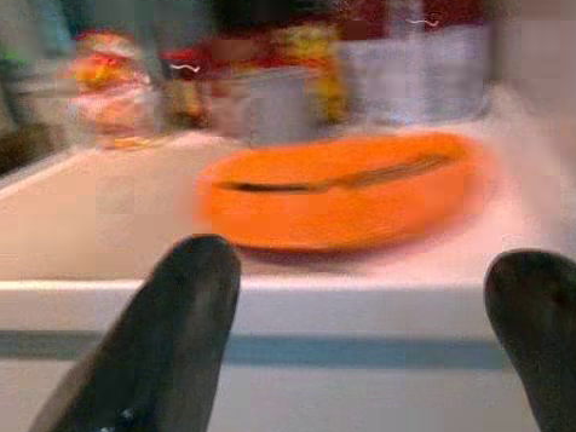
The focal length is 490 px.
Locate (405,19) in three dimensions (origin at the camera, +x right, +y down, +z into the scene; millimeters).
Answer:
(120, -198, 489)

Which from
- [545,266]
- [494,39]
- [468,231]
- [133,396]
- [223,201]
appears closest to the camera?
[133,396]

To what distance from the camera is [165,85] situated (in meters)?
0.683

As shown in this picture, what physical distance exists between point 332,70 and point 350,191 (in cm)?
25.4

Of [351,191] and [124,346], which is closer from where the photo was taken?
[124,346]

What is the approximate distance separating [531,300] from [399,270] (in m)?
0.193

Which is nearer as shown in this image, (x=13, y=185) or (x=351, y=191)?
(x=351, y=191)

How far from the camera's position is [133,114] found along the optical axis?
0.650m

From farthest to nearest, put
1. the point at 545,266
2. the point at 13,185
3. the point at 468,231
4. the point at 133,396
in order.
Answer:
the point at 13,185 > the point at 468,231 > the point at 545,266 > the point at 133,396

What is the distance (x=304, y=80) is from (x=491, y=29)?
194 mm

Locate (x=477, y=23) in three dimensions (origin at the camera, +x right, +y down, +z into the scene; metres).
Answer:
(0.189, -0.191, 0.474)

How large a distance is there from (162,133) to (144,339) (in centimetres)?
64.0

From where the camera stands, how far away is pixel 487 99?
49.6 centimetres

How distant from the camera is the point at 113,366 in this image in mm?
63

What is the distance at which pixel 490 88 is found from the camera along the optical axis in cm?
49.2

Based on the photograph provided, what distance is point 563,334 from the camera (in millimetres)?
72

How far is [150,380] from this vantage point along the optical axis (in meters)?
0.062

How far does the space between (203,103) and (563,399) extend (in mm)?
590

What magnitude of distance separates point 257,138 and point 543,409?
0.439m

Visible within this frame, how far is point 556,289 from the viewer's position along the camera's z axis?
0.248 feet

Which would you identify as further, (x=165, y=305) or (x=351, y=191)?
(x=351, y=191)

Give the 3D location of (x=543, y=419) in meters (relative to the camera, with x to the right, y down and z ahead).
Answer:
(0.045, 0.036, 0.081)

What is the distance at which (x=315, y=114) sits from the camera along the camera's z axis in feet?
1.744
